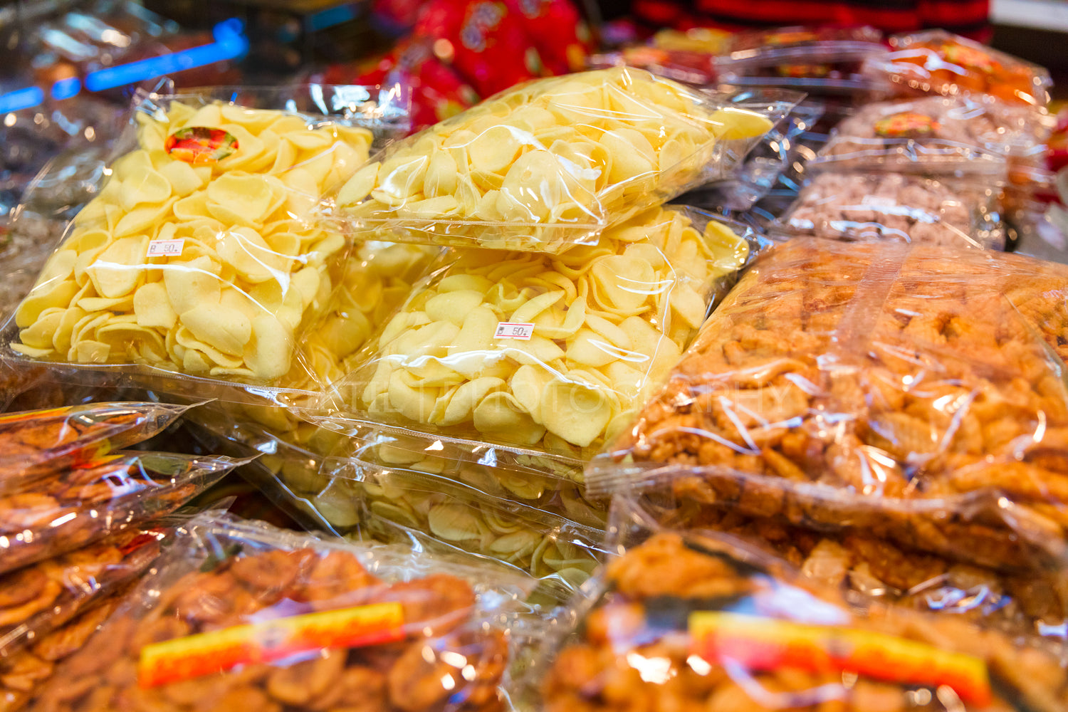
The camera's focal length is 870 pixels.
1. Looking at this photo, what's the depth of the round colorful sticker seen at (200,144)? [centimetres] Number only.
58
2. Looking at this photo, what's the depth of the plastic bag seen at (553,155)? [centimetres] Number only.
50
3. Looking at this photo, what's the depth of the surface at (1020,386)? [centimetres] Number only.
41
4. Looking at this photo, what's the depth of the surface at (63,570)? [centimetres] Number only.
44
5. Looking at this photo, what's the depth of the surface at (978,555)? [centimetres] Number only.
39
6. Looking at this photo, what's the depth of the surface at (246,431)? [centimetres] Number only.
58
